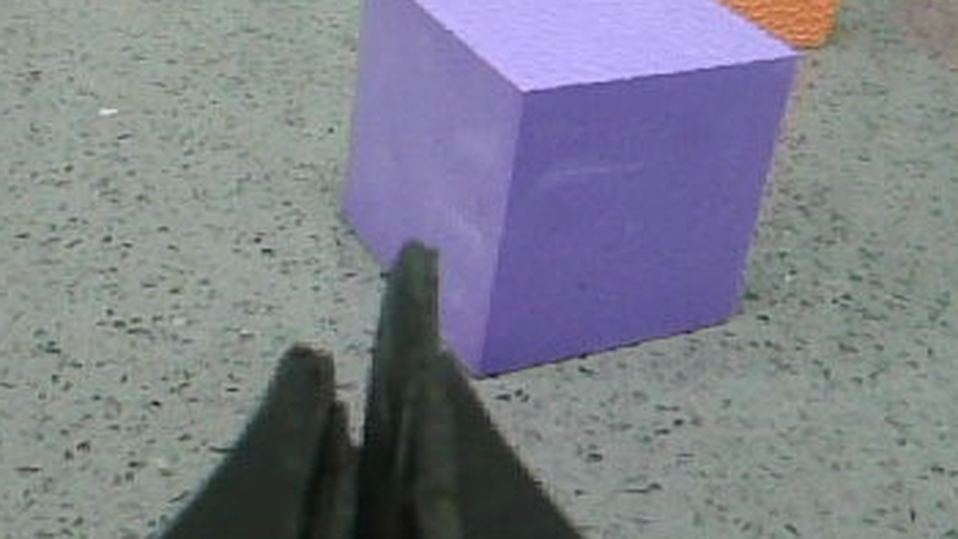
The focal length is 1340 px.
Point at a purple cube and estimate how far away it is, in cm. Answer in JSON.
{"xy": [565, 124], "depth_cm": 22.3}
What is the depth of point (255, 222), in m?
0.283
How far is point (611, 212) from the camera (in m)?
0.237
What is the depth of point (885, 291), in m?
0.284
